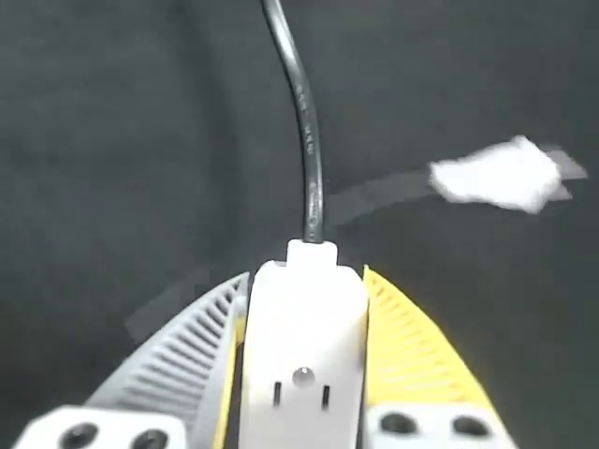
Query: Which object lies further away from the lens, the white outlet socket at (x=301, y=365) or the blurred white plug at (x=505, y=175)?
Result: The blurred white plug, by depth.
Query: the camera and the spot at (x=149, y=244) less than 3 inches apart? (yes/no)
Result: no
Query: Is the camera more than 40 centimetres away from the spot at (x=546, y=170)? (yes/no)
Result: no
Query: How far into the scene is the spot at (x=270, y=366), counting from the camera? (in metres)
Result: About 0.114 metres.
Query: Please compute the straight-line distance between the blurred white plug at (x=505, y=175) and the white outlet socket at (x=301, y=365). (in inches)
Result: roughly 4.6 inches
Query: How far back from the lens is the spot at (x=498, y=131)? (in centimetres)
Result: Looks like 16.6 centimetres.
